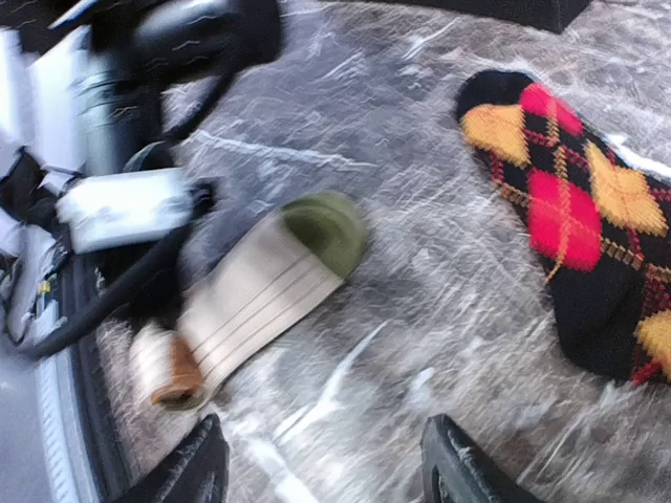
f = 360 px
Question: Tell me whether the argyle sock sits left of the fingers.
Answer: no

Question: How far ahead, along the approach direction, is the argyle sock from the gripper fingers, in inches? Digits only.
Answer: 2.3

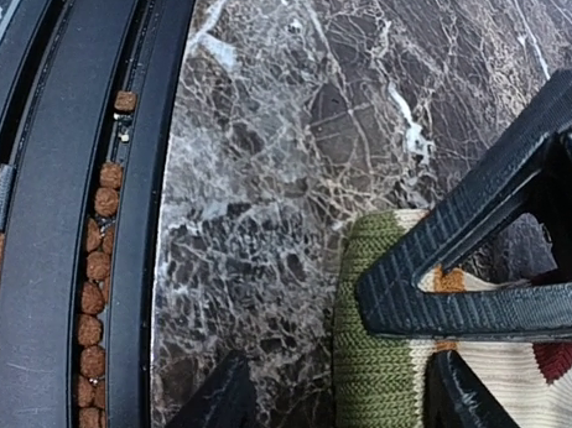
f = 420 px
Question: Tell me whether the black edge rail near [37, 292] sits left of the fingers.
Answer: yes

